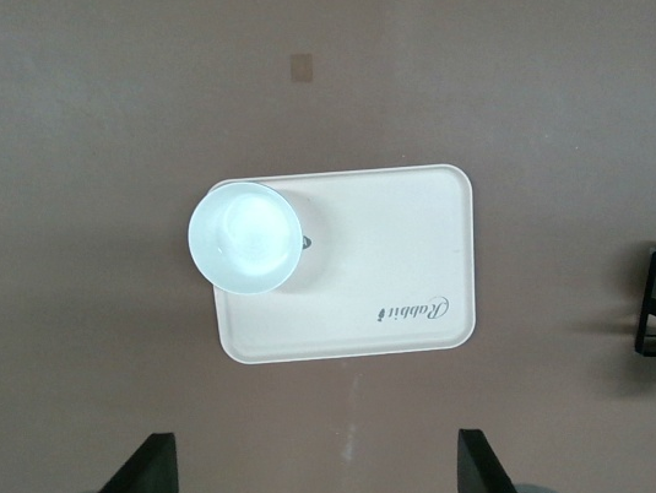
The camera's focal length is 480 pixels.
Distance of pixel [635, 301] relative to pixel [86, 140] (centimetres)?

About 67 centimetres, straight-line.

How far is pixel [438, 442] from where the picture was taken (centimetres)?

It's roughly 59 centimetres from the lens.

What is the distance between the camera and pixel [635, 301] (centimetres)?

Somewhere near 56 centimetres.

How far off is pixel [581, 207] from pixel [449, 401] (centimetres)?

About 28 centimetres.

